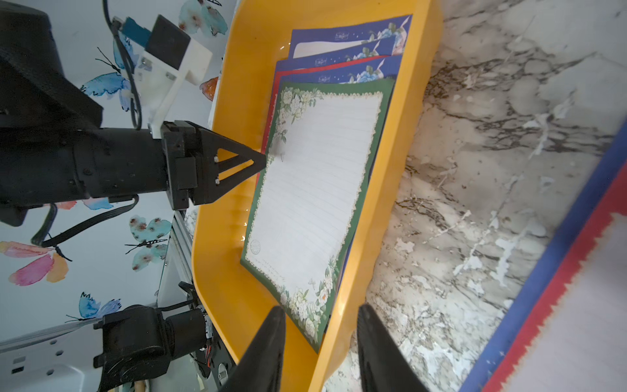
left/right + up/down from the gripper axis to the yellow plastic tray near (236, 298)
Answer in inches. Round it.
left by 4 in and down by 6 in

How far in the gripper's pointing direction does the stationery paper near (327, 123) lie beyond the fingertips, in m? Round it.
about 0.18 m

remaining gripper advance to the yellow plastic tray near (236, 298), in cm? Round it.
about 13 cm

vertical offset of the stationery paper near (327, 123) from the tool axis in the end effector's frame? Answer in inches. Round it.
up by 2 in

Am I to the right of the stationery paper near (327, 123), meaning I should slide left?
no

